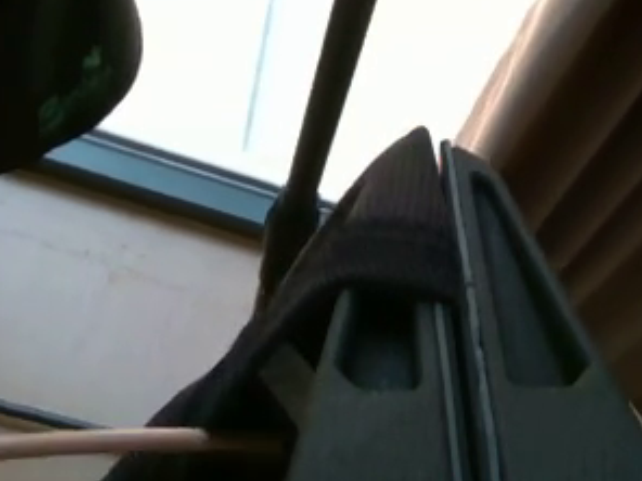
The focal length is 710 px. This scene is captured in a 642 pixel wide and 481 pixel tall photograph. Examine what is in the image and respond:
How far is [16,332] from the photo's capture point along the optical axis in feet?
3.938

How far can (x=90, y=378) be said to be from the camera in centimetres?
118.7

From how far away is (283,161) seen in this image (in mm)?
1465

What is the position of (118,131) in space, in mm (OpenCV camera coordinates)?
(-400, -219, 1425)

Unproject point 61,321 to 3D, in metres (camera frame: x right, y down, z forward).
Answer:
(-0.431, 0.135, 1.225)

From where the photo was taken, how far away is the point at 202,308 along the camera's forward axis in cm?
129.3

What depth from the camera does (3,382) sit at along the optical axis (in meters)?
1.155

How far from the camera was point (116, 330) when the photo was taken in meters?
1.238

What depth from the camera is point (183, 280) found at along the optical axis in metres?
1.316

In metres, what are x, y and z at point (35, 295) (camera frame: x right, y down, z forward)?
(-0.480, 0.092, 1.239)

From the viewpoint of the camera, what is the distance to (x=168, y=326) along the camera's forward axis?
1.263m

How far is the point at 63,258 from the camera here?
1.286 metres
